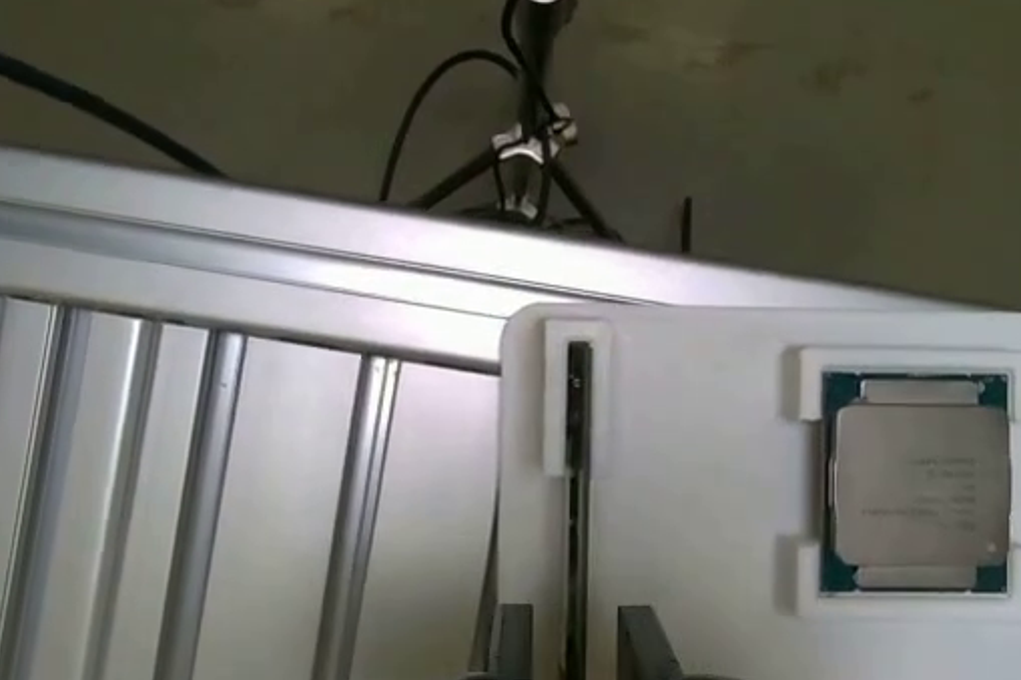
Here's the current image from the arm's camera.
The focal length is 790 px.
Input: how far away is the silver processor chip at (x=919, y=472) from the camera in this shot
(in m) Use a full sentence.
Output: The silver processor chip at (x=919, y=472) is at a depth of 0.184 m.
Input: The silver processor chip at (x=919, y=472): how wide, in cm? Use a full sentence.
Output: The span of the silver processor chip at (x=919, y=472) from edge to edge is 4.2 cm.
